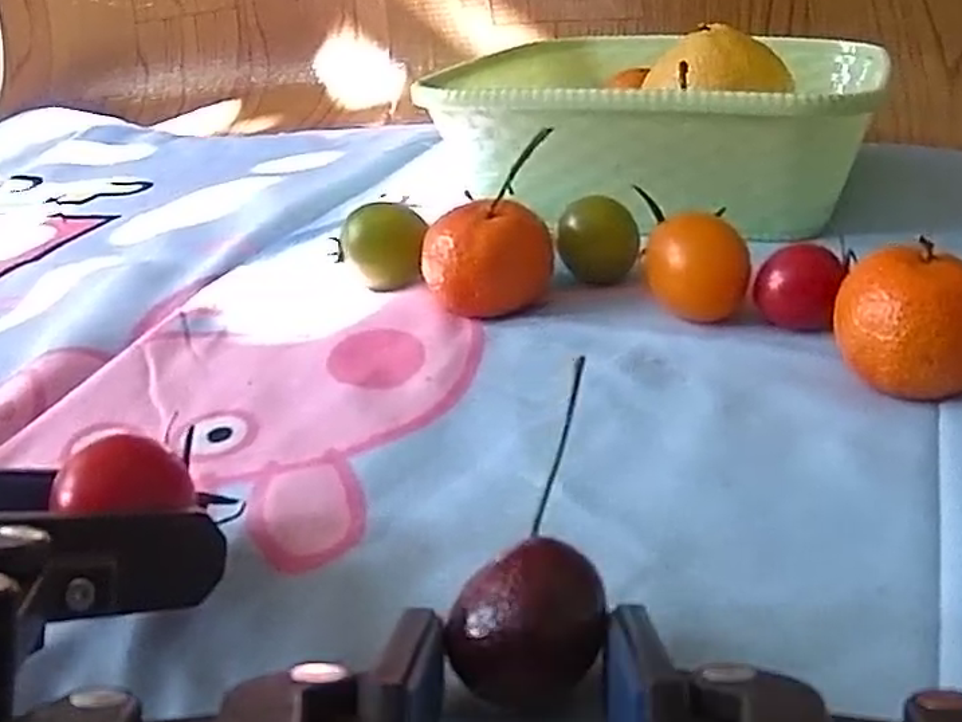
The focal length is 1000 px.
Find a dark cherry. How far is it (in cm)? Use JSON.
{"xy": [527, 636], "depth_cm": 13.7}
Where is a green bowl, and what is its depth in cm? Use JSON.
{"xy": [676, 157], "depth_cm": 32.8}
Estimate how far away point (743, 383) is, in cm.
25.1
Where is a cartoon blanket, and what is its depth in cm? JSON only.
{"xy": [811, 502], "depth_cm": 20.4}
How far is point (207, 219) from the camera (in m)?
0.422
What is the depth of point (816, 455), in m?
0.219
